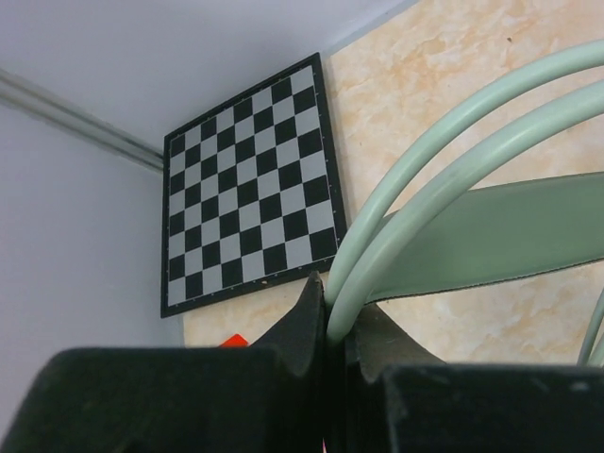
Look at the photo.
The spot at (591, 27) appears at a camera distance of 399 millimetres.
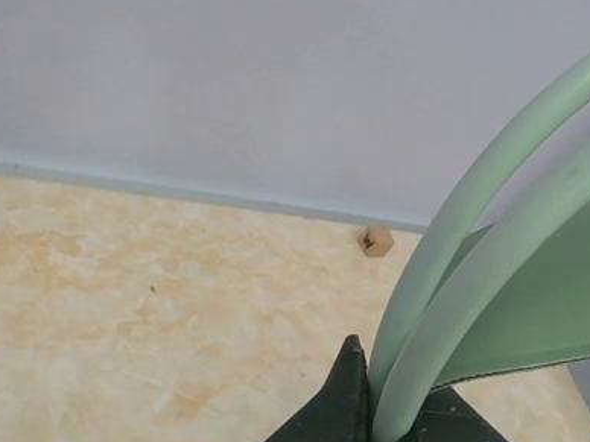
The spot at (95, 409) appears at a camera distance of 563 millimetres.
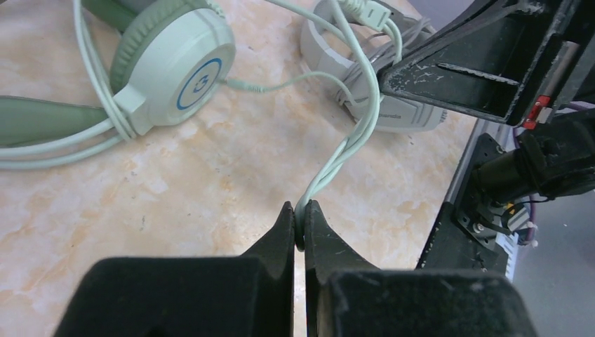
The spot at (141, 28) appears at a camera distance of 190 millimetres.
